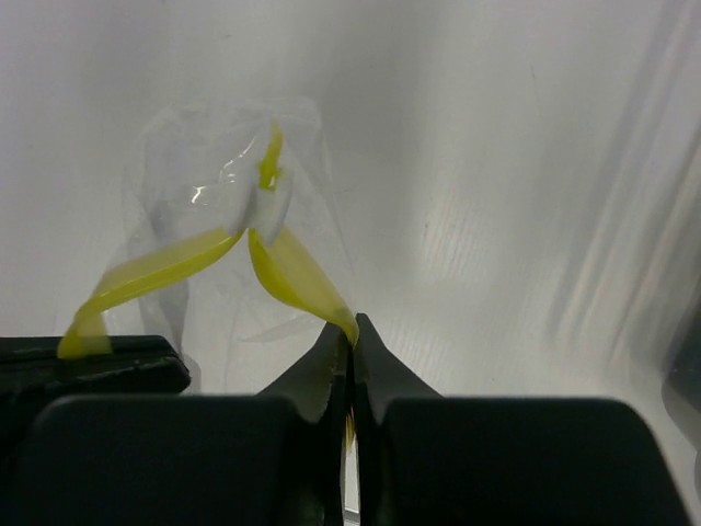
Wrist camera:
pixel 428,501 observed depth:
29 mm
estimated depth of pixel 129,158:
281 mm
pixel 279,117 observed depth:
266 mm
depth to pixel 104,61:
272 mm
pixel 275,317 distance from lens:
290 mm
